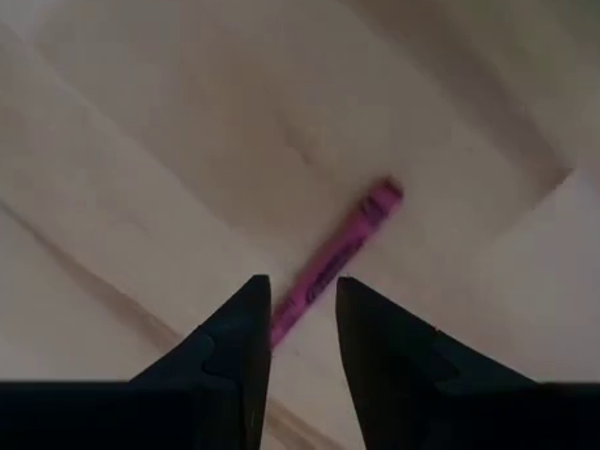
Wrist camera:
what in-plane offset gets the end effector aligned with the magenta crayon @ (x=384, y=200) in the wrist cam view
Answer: Right by 2.8 cm and up by 1.2 cm
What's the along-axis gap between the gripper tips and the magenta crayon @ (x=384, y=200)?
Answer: 3.8 cm
